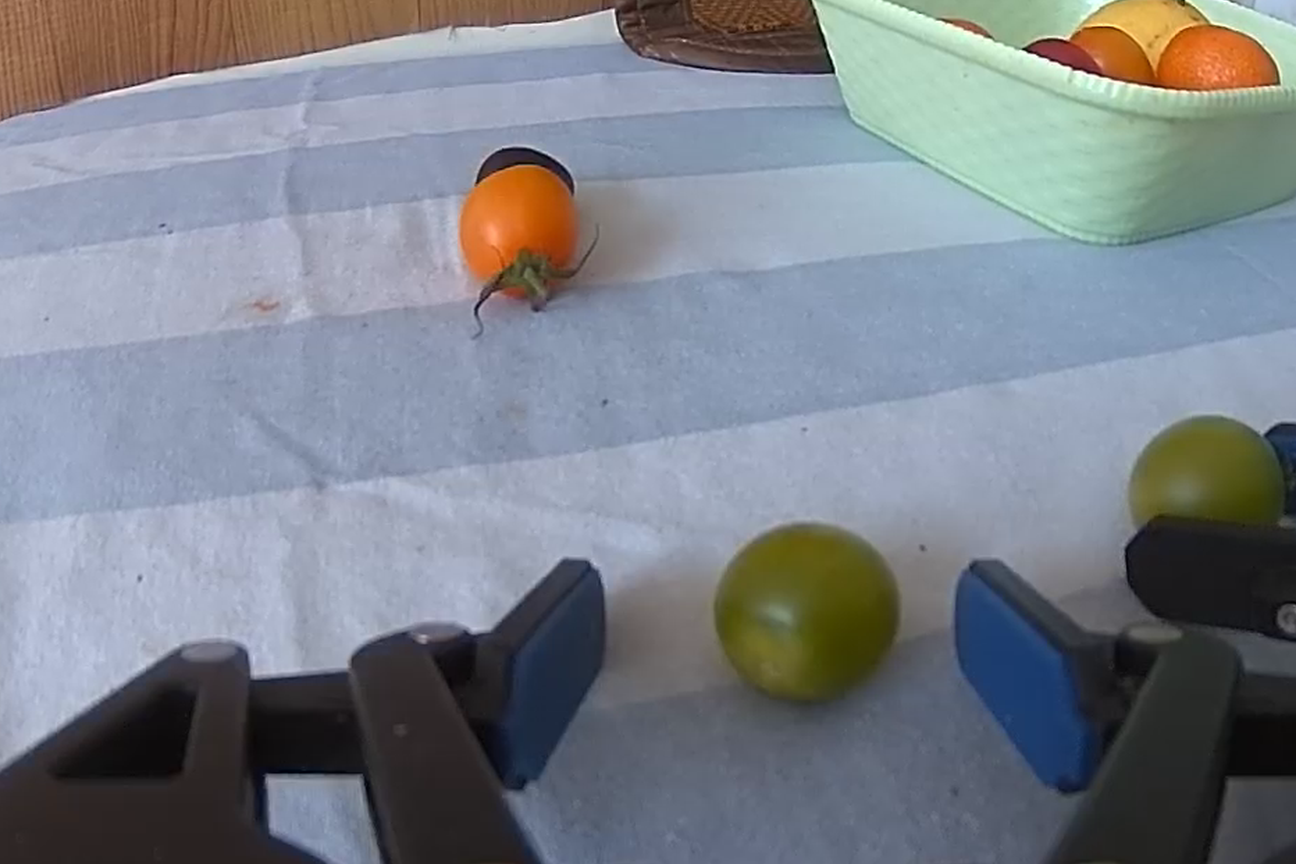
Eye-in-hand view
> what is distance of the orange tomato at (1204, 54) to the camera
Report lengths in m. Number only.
0.28
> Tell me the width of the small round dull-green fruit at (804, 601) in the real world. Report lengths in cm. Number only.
3
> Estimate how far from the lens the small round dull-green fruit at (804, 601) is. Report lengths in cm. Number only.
15
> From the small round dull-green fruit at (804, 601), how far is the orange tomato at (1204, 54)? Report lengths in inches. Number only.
9
